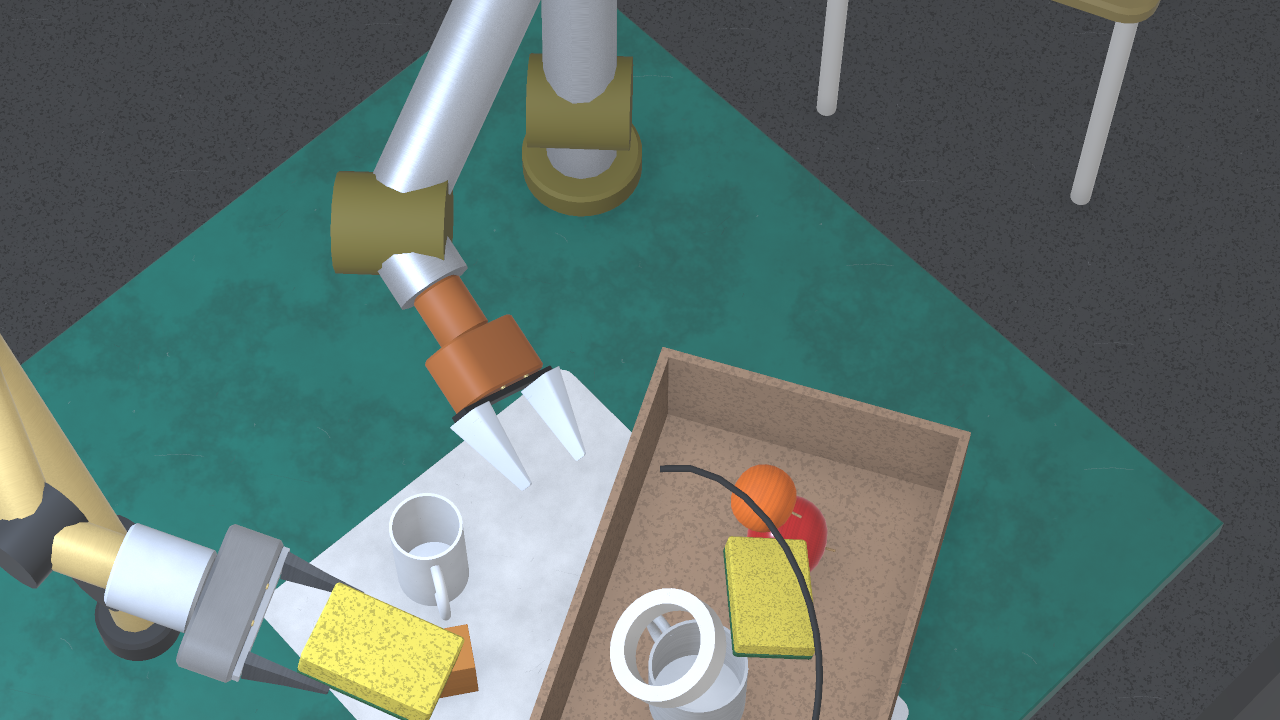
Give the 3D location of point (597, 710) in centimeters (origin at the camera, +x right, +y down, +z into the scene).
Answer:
(-3.9, 32.4, 251.9)

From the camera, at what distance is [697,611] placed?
7.953ft

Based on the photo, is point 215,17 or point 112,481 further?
point 215,17

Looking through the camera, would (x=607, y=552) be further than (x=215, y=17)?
No

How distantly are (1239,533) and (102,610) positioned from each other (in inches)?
64.56

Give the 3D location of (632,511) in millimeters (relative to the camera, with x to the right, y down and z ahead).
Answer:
(-7, 145, 2609)

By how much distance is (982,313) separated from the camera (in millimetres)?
3712

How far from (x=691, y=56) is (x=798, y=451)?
137.5cm

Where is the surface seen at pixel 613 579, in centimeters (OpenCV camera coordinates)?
(-2.5, 20.8, 258.2)

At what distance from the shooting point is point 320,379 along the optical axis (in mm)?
2688

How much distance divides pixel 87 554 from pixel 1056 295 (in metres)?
1.893

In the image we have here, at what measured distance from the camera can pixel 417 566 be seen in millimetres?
2494

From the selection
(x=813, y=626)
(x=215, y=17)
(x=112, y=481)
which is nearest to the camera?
(x=813, y=626)

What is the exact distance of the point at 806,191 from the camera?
9.160ft

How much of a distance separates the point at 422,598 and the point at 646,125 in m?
0.581

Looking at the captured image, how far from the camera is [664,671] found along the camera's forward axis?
2533mm

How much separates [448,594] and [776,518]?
323 millimetres

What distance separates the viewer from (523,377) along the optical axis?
8.105ft

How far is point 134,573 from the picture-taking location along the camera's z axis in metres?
2.127

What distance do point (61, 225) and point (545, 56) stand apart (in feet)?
4.427

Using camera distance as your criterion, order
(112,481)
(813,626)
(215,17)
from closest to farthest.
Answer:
(813,626)
(112,481)
(215,17)

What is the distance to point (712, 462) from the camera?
2.641 meters
